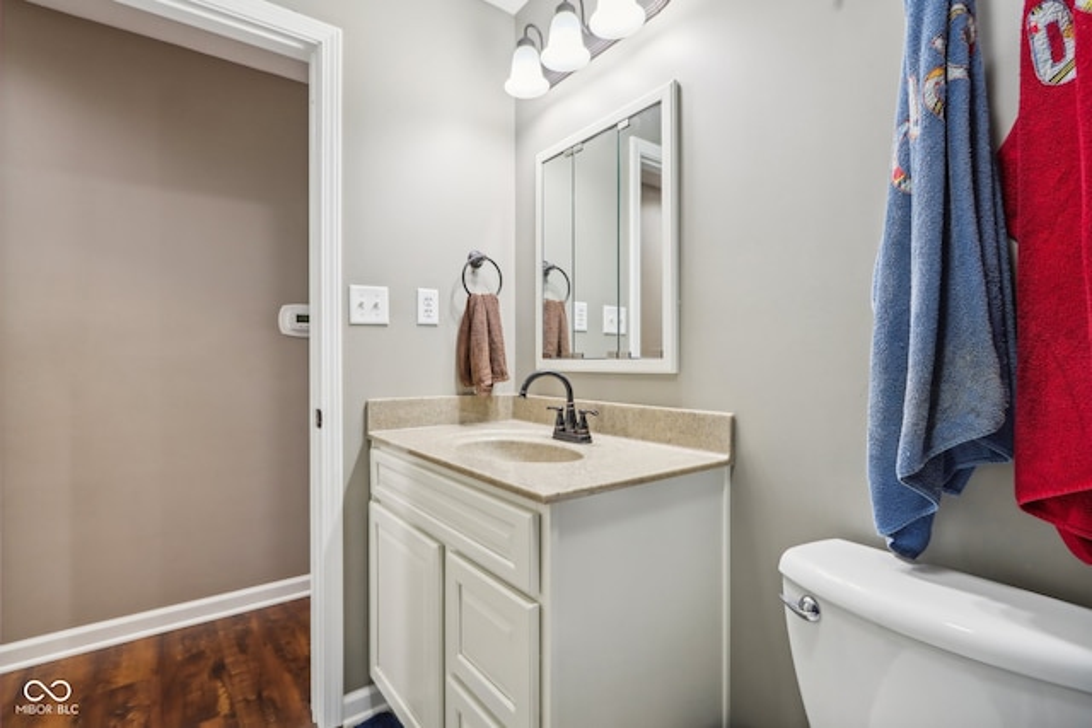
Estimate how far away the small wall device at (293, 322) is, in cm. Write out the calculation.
Edges: (293, 303), (293, 337)
Physical size ≈ 14.9 cm
Size in pixels = 337 − 303 = 34 px
Focal length ≈ 500 px
Distance = focal length × physical size / size in pixels = 500 × 14.9 / 34 = 219.1 cm
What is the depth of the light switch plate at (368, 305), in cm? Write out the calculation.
Edges: (368, 285), (368, 325)
Physical size ≈ 12.4 cm
Size in pixels = 325 − 285 = 40 px
Distance = focal length × physical size / size in pixels = 500 × 12.4 / 40 = 155.0 cm
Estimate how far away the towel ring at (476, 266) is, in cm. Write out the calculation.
Edges: (471, 251), (471, 293)
Physical size ≈ 15.0 cm
Size in pixels = 293 − 251 = 42 px
Distance = focal length × physical size / size in pixels = 500 × 15.0 / 42 = 178.6 cm
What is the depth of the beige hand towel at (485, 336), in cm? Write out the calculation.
Edges: (482, 293), (482, 392)
Physical size ≈ 34.2 cm
Size in pixels = 392 − 293 = 99 px
Distance = focal length × physical size / size in pixels = 500 × 34.2 / 99 = 172.7 cm
